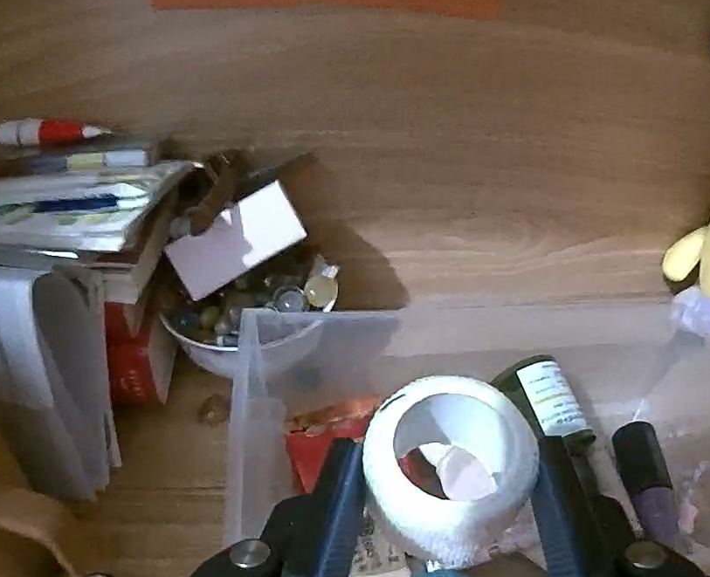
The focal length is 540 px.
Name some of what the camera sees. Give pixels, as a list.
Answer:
- white tape roll (451, 478)

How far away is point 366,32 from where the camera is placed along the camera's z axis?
11.68 inches

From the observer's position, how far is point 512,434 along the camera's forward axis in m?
0.109

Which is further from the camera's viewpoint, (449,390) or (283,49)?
(283,49)

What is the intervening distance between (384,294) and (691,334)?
0.215m

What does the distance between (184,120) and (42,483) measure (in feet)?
0.730

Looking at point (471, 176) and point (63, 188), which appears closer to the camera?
point (63, 188)

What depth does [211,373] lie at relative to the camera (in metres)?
0.328

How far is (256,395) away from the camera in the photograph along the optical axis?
0.235 metres

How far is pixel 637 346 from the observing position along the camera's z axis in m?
0.293

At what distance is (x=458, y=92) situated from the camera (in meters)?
0.322

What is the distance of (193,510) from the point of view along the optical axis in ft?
0.815

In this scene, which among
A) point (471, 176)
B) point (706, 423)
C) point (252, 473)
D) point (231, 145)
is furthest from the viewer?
point (471, 176)

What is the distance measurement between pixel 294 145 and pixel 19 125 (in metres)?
0.187

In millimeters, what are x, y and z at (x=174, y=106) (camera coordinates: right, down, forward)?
(-115, -112, 307)

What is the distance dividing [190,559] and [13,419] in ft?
0.347

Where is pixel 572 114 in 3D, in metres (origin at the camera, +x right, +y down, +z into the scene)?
(0.145, -0.122, 0.334)

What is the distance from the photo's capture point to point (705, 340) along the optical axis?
261 mm
